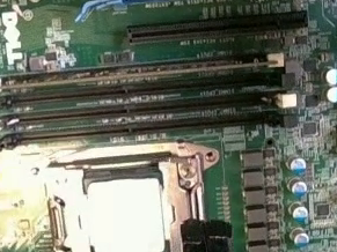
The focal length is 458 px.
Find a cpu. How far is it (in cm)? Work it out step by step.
Location: (125, 214)
Opposite edges: (87, 220), (162, 216)
Apparent size = sqrt((162 - 87)^2 + (220 - 216)^2) = 75 px
Physical size ≈ 4.0 cm
Distance = focal length * physical size / apparent size = 458 * 4.0 / 75 = 24.4 cm
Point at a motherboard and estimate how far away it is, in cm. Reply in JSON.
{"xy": [8, 49], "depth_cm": 23.8}
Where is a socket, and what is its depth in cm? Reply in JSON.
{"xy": [129, 165], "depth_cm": 24.2}
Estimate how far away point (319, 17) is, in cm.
23.4
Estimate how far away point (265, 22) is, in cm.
22.5
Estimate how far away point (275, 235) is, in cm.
25.1
